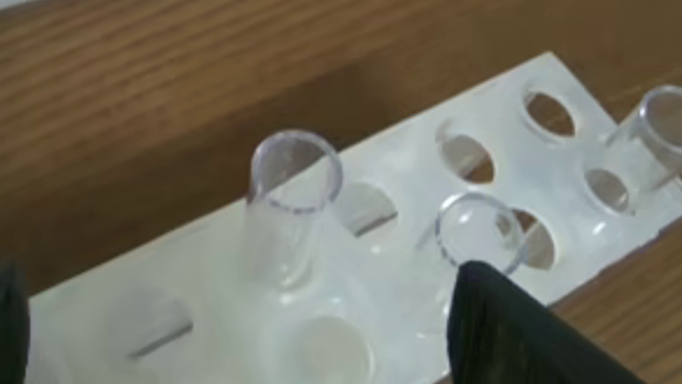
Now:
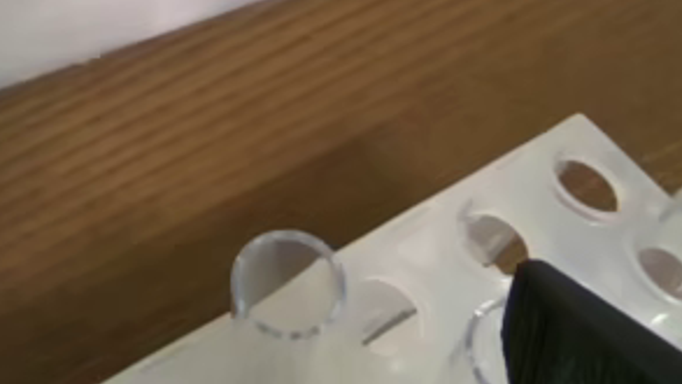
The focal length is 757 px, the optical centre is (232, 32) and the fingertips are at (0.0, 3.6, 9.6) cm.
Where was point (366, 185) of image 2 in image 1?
[355, 105]
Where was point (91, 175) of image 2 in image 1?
[108, 85]
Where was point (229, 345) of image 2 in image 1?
[242, 223]
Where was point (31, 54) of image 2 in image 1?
out of view
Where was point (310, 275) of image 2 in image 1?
[317, 168]
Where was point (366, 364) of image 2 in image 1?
[352, 243]
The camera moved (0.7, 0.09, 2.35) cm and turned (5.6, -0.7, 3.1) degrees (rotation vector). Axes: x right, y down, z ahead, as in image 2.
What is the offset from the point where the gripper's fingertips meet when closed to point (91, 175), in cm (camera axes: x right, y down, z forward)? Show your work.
Match in image 1: (108, 85)
Lens distortion: small
Without the rotation = (108, 85) rotated by (-5.6, 0.7, -3.1) degrees = (121, 166)
Parallax in x = 121 - 91 = 30 px
Pixels from centre = 121 - 232 = -111 px
Depth = (focal length × move right - pixels from centre × move ahead) / parallax = (757 × 0.7 - (-111) × 2.35) / 30 = (529.9 - (-260.85)) / 30 = 790.75 / 30 = 26.4 cm
Right of the camera = (x - centre x) × depth / focal length = (91 - 232) × 26.4 / 757 = -4.9 cm
Down from the camera = (y - centre y) × depth / focal length = (175 - 32) × 26.4 / 757 = 5.0 cm
From the fingertips = (right, down, depth) - fingertips = (-4.9, 5.0, 26.4) - (0.0, 3.6, 9.6) = (-4.9, 1.4, 16.8) cm
Between the fingers? no
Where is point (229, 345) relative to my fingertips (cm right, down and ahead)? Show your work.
Match in image 1: (242, 223)
Lens distortion: small
Without the rotation = (242, 223) rotated by (-5.6, 0.7, -3.1) degrees = (264, 303)
Parallax in y = 303 - 345 = -42 px
Pixels from centre = 303 - 32 = 271 px
Depth = (focal length × move down - pixels from centre × move ahead) / parallax = (757 × 0.09 - 271 × 2.35) / (-42) = (68.13 - 636.85) / (-42) = -568.72 / (-42) = 13.5 cm
Right of the camera = (x - centre x) × depth / focal length = (229 - 232) × 13.5 / 757 = -0.1 cm
Down from the camera = (y - centre y) × depth / focal length = (345 - 32) × 13.5 / 757 = 5.6 cm
From the fingertips = (right, down, depth) - fingertips = (-0.1, 5.6, 13.5) - (0.0, 3.6, 9.6) = (-0.1, 2.0, 3.9) cm
Between the fingers? no
